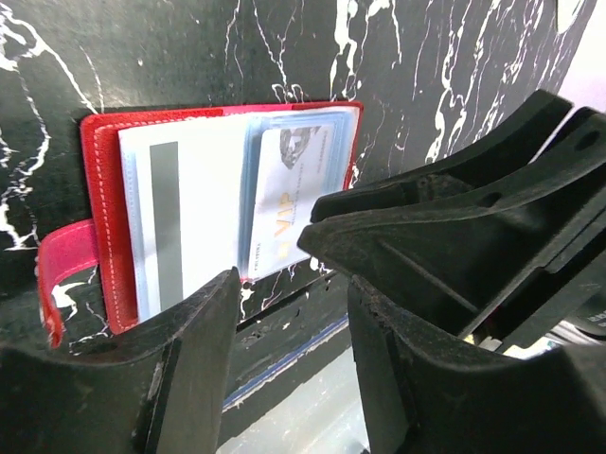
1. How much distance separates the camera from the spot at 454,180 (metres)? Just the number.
0.170
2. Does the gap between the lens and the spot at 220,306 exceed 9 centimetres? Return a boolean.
True
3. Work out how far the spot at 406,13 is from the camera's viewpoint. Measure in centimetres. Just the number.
23.0
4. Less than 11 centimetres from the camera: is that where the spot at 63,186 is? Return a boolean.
False
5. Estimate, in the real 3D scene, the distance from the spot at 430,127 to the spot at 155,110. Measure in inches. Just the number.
9.7
